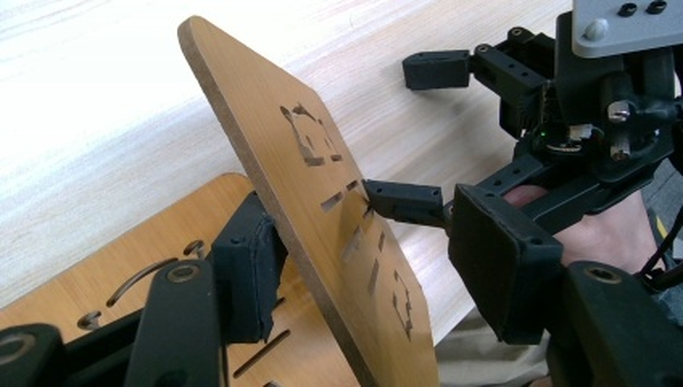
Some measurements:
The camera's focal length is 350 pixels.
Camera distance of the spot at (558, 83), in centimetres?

I'd estimate 13.5 cm.

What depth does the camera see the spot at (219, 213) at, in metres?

It's about 0.182 m away.

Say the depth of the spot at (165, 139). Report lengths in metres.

0.187 m.

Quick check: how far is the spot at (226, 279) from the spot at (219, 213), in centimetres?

Just about 11.6 cm.

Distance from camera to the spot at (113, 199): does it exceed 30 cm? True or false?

false

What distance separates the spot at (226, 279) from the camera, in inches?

Its depth is about 2.9 in.

